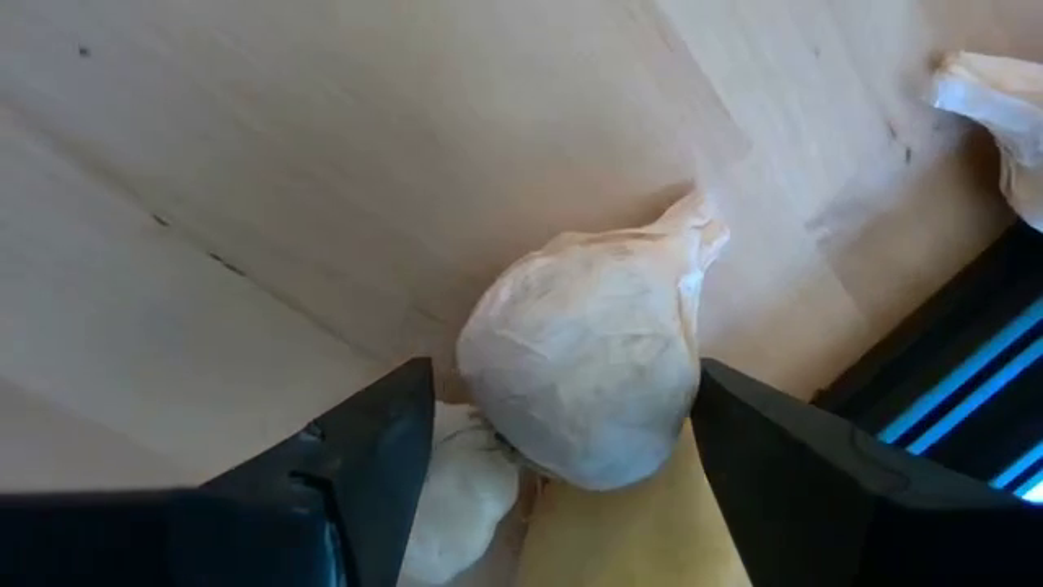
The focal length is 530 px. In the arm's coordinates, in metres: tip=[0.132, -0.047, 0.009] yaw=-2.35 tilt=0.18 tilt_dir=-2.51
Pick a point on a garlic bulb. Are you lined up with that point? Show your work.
Garlic bulb: at (587, 375)
Going straight down, the gripper lands at: (571, 380)
Error right in the image ≈ -0.003 m
Error up in the image ≈ 0.011 m
Image right, in the arm's axes = (cos(yaw), sin(yaw)) = (cos(-2.35), sin(-2.35)) = (-0.703, -0.711)
Image up, in the arm's axes = (-sin(yaw), cos(yaw)) = (0.711, -0.703)
Move = error right × image right + error up × image up = -0.003 × (-0.703, -0.711) + 0.011 × (0.711, -0.703) = (0.010, -0.006) m
New position = tip + move = (0.132, -0.047) + (0.010, -0.006) = (0.142, -0.053) m
Distance to move = √(0.010² + (-0.006)²) = 0.012 m
Lined up (within 0.02 m)? 0.012 < 0.02, so yes
